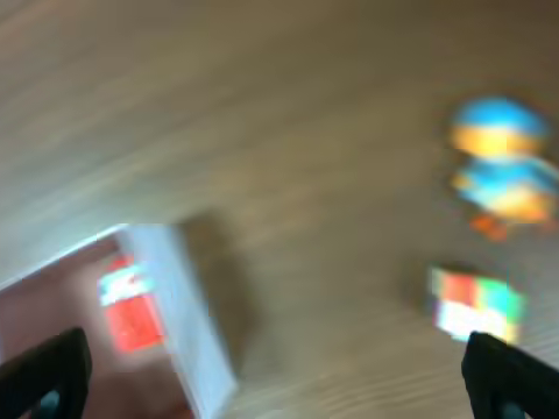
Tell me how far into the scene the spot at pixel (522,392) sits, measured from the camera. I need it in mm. 73 mm
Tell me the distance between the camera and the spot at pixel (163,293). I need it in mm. 351 mm
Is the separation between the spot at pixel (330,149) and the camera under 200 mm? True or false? false
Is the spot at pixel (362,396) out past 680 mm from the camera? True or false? false
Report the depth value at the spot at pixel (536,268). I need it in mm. 354 mm
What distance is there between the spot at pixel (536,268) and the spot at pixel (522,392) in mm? 343 mm
